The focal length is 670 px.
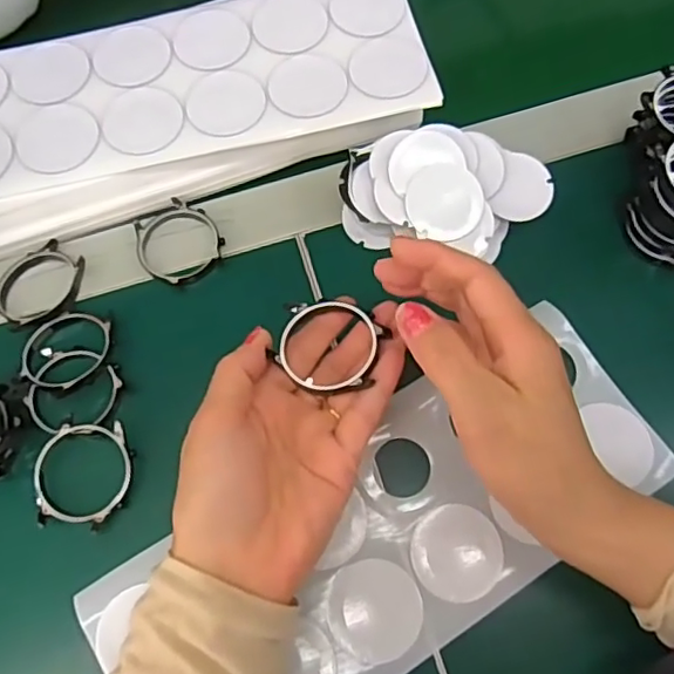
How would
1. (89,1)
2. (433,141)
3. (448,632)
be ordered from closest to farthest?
(448,632), (433,141), (89,1)

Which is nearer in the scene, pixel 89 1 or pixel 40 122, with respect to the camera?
pixel 40 122

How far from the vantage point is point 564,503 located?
0.845 feet

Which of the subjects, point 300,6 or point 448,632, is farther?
point 300,6

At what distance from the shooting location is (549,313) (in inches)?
13.86

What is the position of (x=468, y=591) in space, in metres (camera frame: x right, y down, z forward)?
(0.061, 0.117, 0.311)

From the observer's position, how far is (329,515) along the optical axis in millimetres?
284

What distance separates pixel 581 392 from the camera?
1.137 feet

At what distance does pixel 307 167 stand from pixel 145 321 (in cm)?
13.2

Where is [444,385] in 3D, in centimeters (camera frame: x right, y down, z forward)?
(4.3, 1.8, 26.2)

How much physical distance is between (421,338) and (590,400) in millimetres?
130

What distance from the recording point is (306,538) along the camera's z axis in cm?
27.5

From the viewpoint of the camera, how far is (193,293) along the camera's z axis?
37.1 cm

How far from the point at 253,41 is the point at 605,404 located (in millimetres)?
279

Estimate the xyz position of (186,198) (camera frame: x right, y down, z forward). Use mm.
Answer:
(-86, -81, 384)

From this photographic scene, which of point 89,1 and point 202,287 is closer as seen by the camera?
point 202,287

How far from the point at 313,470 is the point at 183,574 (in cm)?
6.6

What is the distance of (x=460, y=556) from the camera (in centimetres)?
31.6

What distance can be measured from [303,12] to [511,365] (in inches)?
9.83

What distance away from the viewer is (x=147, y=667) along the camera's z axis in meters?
0.255

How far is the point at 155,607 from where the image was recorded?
0.258 m

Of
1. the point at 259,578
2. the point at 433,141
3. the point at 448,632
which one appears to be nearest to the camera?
the point at 259,578

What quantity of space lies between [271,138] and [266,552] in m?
0.216
